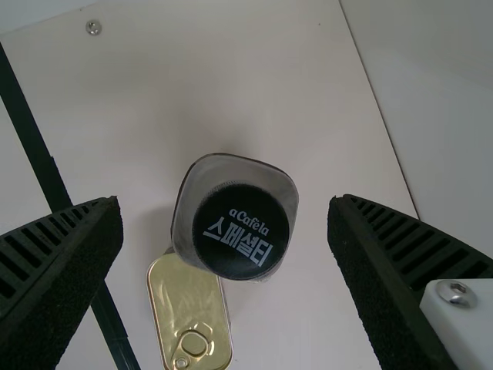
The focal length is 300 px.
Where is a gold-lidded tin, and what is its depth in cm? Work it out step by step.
Position in the image: (186, 293)
Opposite edges: (155, 319), (225, 306)
Size in the image = √((225 − 155)² + (319 − 306)²) = 71 px
True size ≈ 5.6 cm
Distance from the camera = focal length × true size / size in the image = 300 × 5.6 / 71 = 23.7 cm
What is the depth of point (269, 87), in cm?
28.5
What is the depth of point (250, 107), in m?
0.284
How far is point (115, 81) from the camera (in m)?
0.273
